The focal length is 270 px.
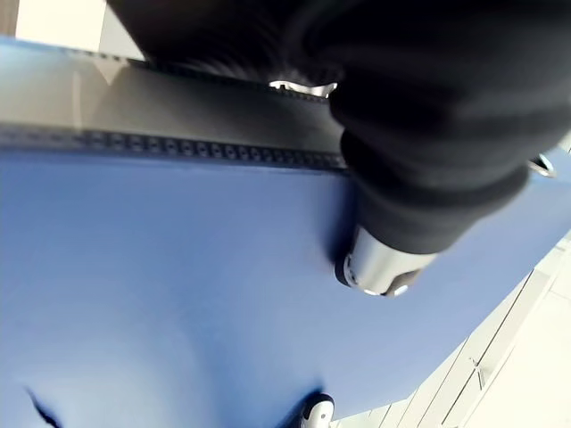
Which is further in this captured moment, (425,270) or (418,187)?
(425,270)

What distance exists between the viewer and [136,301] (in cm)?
7.5

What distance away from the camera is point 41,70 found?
0.063 meters

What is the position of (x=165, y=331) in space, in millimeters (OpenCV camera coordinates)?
(-41, 35, 86)

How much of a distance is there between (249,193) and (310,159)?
0.061 ft

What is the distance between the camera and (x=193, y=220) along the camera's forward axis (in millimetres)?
66

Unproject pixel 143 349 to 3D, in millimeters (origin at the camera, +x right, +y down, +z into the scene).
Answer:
(-49, 42, 88)

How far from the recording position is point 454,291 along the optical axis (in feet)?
0.487

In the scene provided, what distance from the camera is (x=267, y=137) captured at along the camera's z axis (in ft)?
0.235

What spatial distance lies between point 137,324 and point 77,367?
0.081 ft

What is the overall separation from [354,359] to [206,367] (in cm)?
8.7

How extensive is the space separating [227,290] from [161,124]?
0.164ft

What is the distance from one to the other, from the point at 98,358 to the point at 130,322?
19mm

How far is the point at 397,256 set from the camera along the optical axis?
75 mm

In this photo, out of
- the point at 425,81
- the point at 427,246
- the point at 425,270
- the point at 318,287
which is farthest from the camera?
the point at 425,270

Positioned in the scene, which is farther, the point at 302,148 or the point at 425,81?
the point at 302,148

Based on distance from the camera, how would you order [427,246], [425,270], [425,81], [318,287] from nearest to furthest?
[425,81] < [427,246] < [318,287] < [425,270]

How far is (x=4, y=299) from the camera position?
0.201 feet

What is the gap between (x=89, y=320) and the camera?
0.241 ft

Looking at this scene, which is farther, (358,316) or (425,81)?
(358,316)

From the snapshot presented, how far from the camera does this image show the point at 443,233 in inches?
2.64

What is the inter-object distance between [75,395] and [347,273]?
0.327 feet

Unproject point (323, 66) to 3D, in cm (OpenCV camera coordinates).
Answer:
(0.7, -3.5, 6.2)
